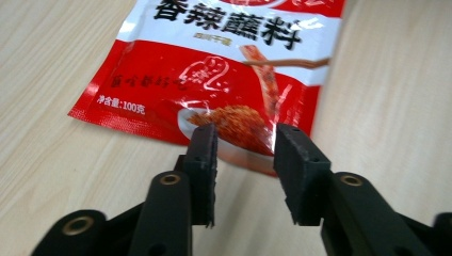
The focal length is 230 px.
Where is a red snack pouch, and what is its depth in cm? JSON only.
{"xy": [216, 61], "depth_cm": 15.5}
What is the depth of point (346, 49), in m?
0.171
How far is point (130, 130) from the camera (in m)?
0.156
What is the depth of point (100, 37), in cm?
19.1
